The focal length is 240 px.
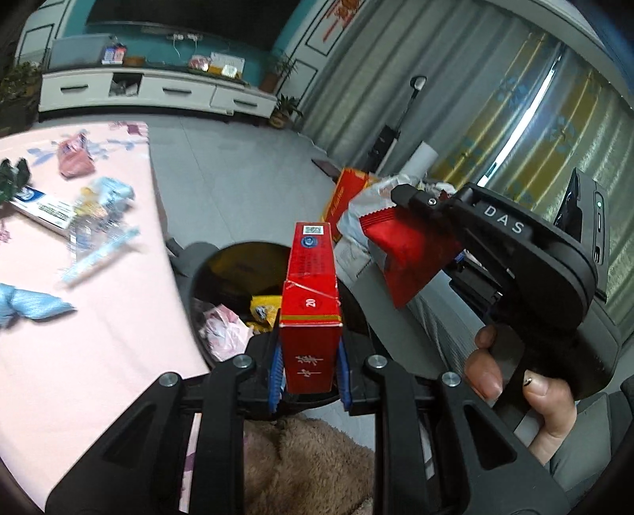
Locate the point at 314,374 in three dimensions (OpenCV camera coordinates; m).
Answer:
(0.003, 0.055, 0.104)

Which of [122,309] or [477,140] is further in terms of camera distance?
[477,140]

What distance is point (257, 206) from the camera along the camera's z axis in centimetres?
110.0

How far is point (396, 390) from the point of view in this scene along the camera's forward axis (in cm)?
6.3

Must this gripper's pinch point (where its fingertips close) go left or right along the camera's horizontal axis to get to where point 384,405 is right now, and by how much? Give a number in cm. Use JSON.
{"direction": "right", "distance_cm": 2.3}

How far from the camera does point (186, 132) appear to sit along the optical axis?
1309 millimetres

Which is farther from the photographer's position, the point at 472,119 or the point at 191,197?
the point at 472,119

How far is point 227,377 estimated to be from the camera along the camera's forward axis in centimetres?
7.0

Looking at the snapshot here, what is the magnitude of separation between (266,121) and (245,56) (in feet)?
2.454

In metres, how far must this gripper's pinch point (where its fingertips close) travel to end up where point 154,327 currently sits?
0.155

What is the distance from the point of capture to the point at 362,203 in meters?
1.004

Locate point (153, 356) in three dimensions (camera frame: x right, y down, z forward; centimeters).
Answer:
(-13.4, 8.7, 16.8)

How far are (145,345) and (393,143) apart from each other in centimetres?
194.2

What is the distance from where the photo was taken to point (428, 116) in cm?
158.1

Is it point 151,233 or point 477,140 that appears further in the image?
point 477,140

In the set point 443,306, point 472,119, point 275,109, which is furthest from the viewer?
point 275,109

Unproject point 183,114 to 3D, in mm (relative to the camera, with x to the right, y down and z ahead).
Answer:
(-991, -1136, 1521)

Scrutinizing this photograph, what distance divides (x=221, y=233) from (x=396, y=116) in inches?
72.87

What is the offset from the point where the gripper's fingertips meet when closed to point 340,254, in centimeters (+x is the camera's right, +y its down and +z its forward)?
(14.8, -4.3, 97.5)

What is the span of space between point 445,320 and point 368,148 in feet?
6.537

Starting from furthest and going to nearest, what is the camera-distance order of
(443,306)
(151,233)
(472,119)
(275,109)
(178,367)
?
(275,109) > (472,119) > (443,306) > (151,233) > (178,367)

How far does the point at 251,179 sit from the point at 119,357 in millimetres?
1220

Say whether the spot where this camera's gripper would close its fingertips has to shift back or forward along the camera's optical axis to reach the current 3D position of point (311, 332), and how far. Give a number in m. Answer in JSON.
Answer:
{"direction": "back", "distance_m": 0.040}

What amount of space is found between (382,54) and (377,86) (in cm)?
40.7

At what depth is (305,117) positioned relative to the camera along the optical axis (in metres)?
2.488

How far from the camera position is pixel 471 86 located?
1241mm

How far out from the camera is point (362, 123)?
207.2 centimetres
